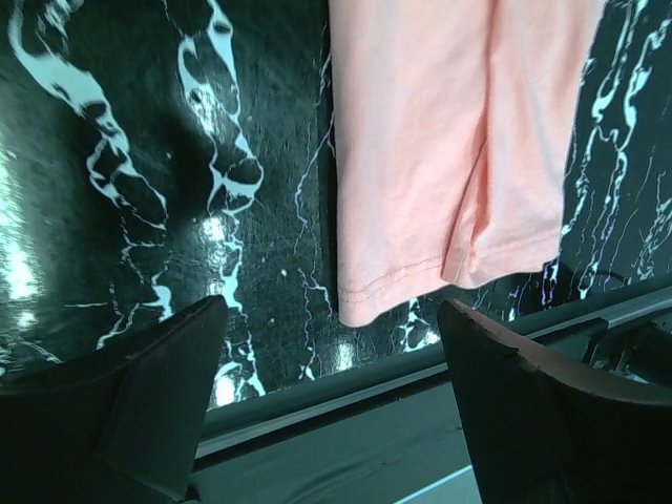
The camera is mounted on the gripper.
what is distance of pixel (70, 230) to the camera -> 171 millimeters.
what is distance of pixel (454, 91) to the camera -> 232 millimeters.
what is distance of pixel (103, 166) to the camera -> 168 millimeters.
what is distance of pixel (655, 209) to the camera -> 410 millimeters.
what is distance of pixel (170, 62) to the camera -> 166 millimeters.
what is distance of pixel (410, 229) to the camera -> 253 millimeters.
